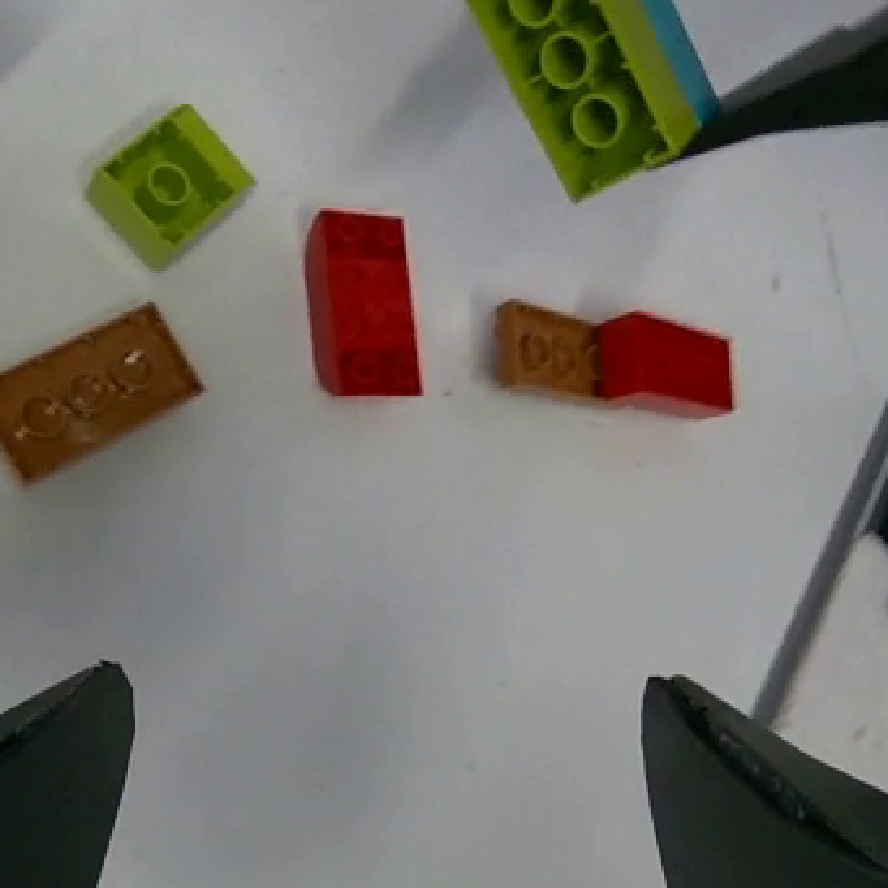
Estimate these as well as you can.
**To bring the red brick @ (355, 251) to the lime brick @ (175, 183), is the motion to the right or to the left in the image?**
left

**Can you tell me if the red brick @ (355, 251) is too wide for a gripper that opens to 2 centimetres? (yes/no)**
yes

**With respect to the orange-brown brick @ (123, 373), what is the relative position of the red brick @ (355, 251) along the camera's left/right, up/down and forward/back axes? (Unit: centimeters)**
right by 7 centimetres / up by 5 centimetres / forward by 3 centimetres

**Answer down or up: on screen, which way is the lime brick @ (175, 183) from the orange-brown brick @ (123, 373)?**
up

